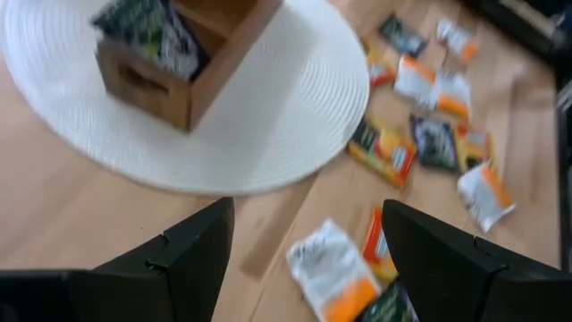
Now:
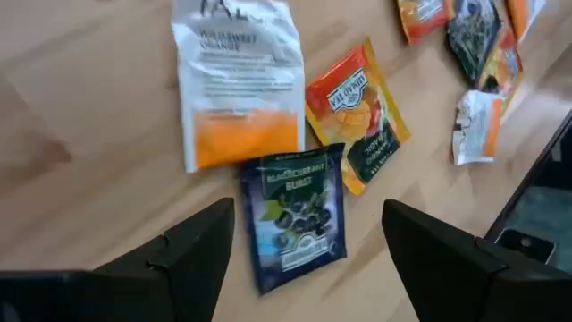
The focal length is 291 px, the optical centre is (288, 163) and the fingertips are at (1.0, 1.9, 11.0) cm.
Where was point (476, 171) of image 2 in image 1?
[507, 223]
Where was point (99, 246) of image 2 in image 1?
out of view
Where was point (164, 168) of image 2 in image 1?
out of view
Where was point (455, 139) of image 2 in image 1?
[472, 214]
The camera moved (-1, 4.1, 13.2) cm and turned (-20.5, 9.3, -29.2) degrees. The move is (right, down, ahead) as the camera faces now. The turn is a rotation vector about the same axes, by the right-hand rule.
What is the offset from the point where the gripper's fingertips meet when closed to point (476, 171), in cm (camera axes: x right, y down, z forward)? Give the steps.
Match in image 1: (507, 223)
Lens distortion: small
With the camera's turn undone = (507, 223) rotated by (20.5, -9.3, 29.2) degrees = (408, 196)
Disparity in x = 408 - 476 = -68 px
Pixels from centre = 408 - 288 = 120 px
Depth = (focal length · move right - pixels from centre · move ahead) / disparity = (291 · (-1) - 120 · 13.2) / (-68) = (-291 - 1584) / (-68) = -1875 / (-68) = 27.6 cm
Right of the camera ≈ 18.2 cm
Down from the camera ≈ 0.8 cm
Offset = (right, down, depth) - fingertips = (18.2, 0.8, 27.6) - (1.0, 1.9, 11.0) = (17.2, -1.1, 16.6) cm
Between the fingers? no
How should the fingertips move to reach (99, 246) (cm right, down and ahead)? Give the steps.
Match in image 1: out of view, so can't triangulate
Estimated depth ≈ 11.6 cm
Right of the camera = (x - centre x) · depth / focal length = (99 - 288) · 11.6 / 291 = -7.5 cm
Down from the camera = (y - centre y) · depth / focal length = (246 - 163) · 11.6 / 291 = 3.3 cm
Offset = (right, down, depth) - fingertips = (-7.5, 3.3, 11.6) - (1.0, 1.9, 11.0) = (-8.5, 1.4, 0.6) cm
Between the fingers? no
